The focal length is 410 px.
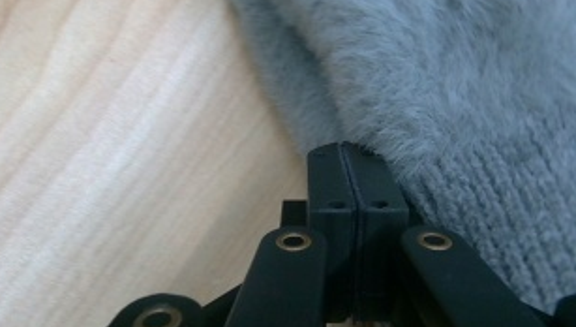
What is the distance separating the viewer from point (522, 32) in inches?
5.38

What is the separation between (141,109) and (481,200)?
0.106 m

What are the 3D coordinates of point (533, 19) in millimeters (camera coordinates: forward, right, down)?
(136, 84, -49)

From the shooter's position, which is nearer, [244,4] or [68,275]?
[68,275]

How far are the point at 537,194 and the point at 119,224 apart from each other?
0.121 m

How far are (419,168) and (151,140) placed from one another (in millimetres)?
82

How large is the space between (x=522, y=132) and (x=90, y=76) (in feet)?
0.457

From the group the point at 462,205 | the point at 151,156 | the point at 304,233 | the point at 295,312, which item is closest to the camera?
the point at 295,312

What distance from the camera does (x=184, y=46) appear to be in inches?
5.72

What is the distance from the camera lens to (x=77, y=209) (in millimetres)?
119

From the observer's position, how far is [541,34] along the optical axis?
0.138 m

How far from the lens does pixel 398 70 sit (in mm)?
113

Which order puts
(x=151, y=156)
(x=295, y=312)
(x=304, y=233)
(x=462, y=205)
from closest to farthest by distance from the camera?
1. (x=295, y=312)
2. (x=304, y=233)
3. (x=462, y=205)
4. (x=151, y=156)

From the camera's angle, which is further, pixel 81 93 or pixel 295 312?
pixel 81 93

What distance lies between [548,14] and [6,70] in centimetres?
17.9

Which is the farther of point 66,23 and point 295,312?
point 66,23

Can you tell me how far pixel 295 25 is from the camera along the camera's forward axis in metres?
0.130

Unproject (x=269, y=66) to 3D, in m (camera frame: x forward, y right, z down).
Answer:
(0.136, -0.006, -0.032)

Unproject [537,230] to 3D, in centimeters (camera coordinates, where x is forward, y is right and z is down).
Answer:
(10.6, 6.8, 1.8)

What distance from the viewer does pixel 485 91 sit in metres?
0.130

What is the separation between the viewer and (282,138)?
13.4cm

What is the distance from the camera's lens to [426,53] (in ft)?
0.401

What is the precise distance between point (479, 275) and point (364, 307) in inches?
1.12
